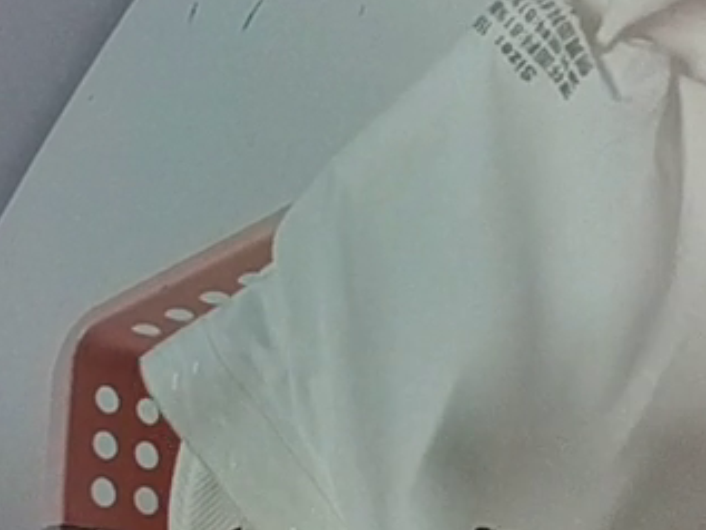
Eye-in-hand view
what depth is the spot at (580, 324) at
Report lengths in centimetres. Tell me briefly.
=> Measured from the camera, the spot at (580, 324) is 13.4 centimetres away.
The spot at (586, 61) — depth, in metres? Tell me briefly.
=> From where the picture was taken, the spot at (586, 61) is about 0.118 metres away.
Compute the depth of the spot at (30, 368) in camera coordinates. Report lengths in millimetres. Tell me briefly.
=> The depth of the spot at (30, 368) is 394 millimetres.
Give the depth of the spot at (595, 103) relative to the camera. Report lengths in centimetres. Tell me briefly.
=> Measured from the camera, the spot at (595, 103) is 12.0 centimetres away.
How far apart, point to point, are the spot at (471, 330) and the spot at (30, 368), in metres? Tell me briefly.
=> The estimated distance from the spot at (30, 368) to the spot at (471, 330) is 0.328 metres.
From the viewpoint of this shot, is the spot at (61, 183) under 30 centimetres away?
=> No
